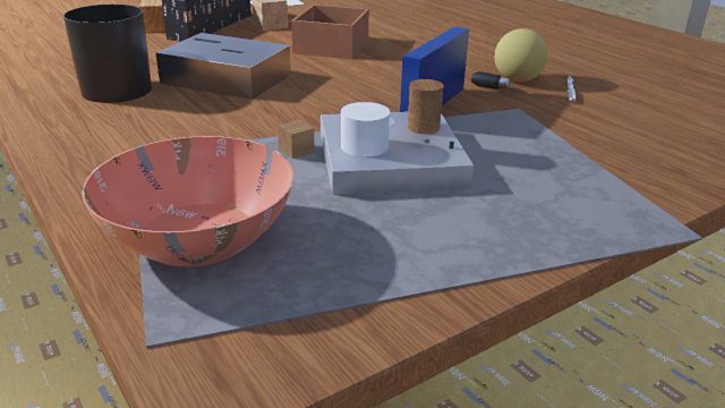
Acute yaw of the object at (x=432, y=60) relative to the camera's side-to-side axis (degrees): 61 deg
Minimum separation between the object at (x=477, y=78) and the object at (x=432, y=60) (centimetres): 2.2 centimetres
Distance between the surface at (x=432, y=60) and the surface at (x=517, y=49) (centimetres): 16.1 centimetres
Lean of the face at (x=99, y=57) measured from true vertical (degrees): 1 deg
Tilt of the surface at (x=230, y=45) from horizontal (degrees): 1 deg
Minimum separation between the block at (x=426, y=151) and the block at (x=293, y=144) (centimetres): 0.9 centimetres
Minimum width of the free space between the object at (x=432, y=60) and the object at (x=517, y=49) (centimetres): 5.5 centimetres
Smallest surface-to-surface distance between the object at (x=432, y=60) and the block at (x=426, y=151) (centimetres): 1.1 centimetres
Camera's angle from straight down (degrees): 60 deg
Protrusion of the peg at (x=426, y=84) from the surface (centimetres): 4.5 centimetres
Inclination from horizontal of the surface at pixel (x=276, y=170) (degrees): 67 deg
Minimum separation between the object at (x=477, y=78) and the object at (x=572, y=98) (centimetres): 7.2 centimetres
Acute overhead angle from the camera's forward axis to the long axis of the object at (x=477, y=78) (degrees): 64 deg
